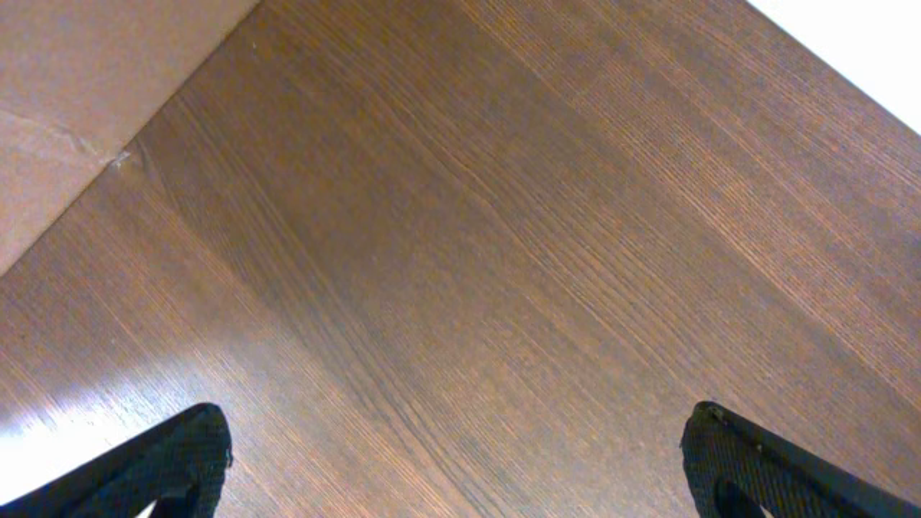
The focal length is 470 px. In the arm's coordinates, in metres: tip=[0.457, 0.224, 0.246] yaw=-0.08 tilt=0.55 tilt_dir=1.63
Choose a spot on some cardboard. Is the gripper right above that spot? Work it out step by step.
Cardboard: at (101, 56)
Going straight down, the gripper lands at: (490, 336)
Offset right in the picture ≈ -0.279 m
Offset up in the picture ≈ 0.197 m
Picture right, in the arm's axes = (cos(yaw), sin(yaw)) = (cos(-0.08), sin(-0.08)) = (0.997, -0.080)
Picture up, in the arm's axes = (-sin(yaw), cos(yaw)) = (0.080, 0.997)
Move = offset right × picture right + offset up × picture up = -0.279 × (0.997, -0.080) + 0.197 × (0.080, 0.997) = (-0.262, 0.219) m
Goal = tip + move = (0.457, 0.224) + (-0.262, 0.219) = (0.195, 0.443) m
Distance to move = √((-0.262)² + 0.219²) = 0.341 m
Lined up (within 0.02 m)? 0.341 ≥ 0.02, so no
